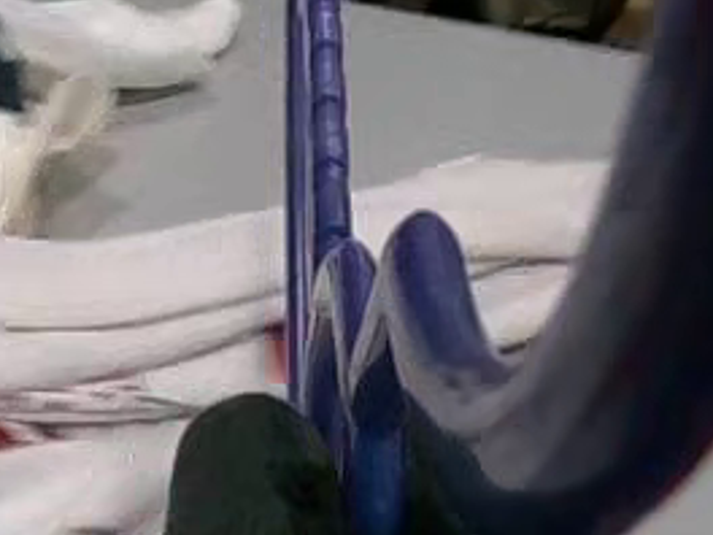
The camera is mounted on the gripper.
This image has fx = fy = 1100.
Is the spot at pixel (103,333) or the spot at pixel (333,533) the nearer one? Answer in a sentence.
The spot at pixel (333,533) is closest.

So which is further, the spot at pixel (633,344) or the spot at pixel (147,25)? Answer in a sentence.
The spot at pixel (147,25) is further away.

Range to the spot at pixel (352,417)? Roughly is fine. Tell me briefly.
3 inches.

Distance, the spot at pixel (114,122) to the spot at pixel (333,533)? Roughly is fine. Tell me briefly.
Around 18 inches, point to point.

